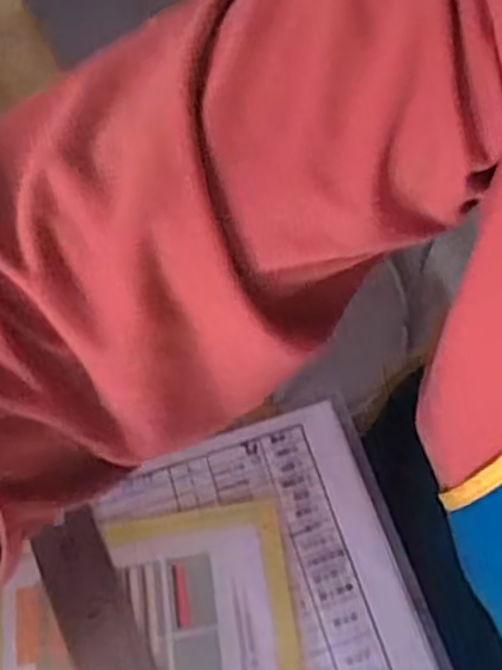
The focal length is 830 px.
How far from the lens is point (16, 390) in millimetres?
247

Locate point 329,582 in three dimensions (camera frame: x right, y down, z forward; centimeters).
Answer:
(3.4, 10.3, 37.5)

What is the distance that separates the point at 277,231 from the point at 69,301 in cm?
6.3

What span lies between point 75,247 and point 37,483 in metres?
0.09

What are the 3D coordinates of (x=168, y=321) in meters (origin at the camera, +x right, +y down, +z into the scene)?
(-0.025, -0.005, 0.250)

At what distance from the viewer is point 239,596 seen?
0.37 meters

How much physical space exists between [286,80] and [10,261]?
0.09m

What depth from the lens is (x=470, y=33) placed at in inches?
7.92

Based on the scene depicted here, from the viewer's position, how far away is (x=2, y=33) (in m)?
0.51

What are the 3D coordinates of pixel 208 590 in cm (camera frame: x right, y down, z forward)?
(-1.7, 10.5, 37.3)

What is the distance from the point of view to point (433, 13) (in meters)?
0.20

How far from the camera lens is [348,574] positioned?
37.7cm

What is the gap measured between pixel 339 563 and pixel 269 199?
206mm

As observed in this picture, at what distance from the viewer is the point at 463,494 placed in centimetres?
30.8

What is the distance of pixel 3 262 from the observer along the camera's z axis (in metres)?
0.24

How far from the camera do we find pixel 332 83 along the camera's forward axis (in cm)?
21.4
